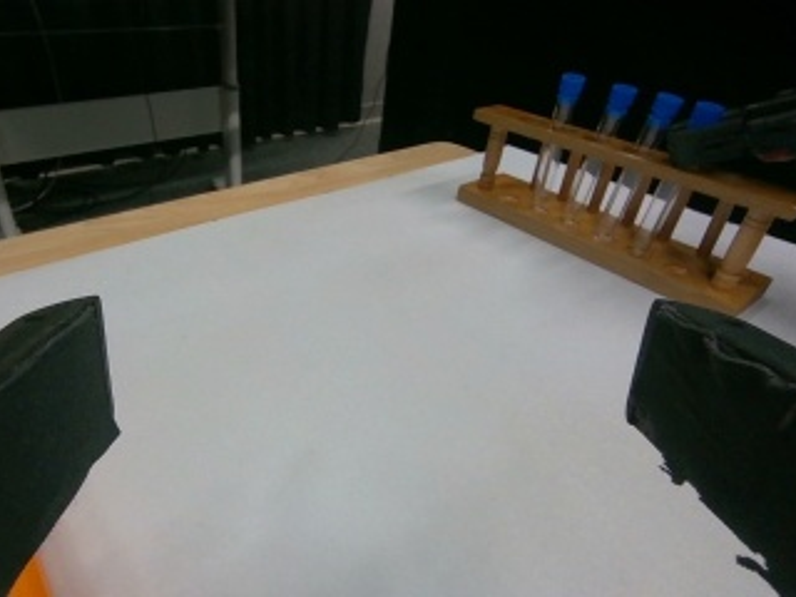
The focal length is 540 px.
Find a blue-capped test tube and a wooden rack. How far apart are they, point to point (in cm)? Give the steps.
Blue-capped test tube: at (573, 80), depth ≈ 39.9 cm
Wooden rack: at (692, 277), depth ≈ 38.3 cm
Offset across the image ≈ 16.6 cm
Depth offset = 39.9 - 38.3 = 1.6 cm
Distance = √(offset across the image² + depth offset²) = √(16.6² + 1.6²) = 16.7 cm
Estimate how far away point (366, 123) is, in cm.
284.1
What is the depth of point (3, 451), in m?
0.063
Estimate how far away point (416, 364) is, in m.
0.312
